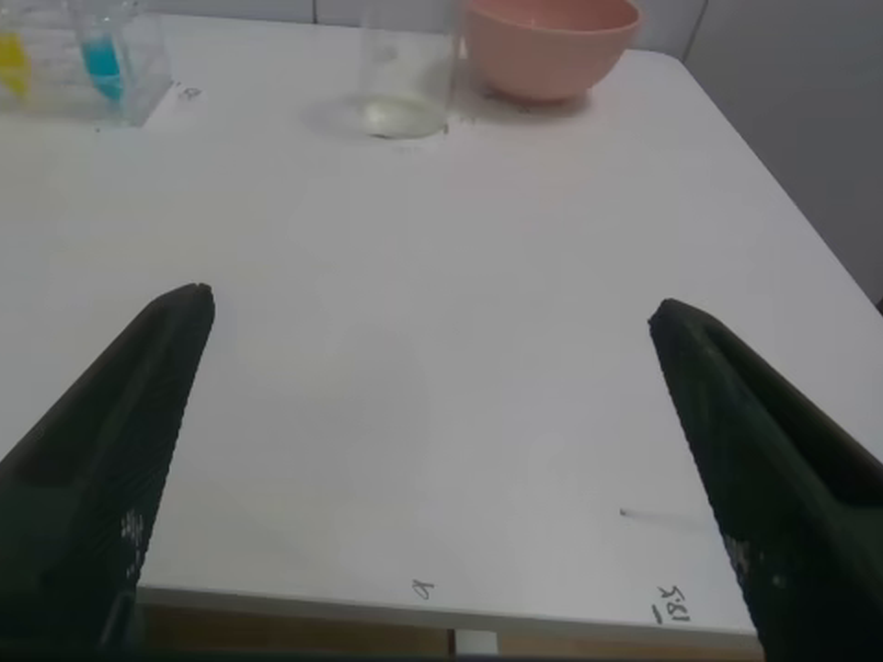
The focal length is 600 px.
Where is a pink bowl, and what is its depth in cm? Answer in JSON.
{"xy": [545, 45], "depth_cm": 44.7}
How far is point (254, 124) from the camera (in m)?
0.468
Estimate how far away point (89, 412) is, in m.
0.085
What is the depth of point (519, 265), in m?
0.357
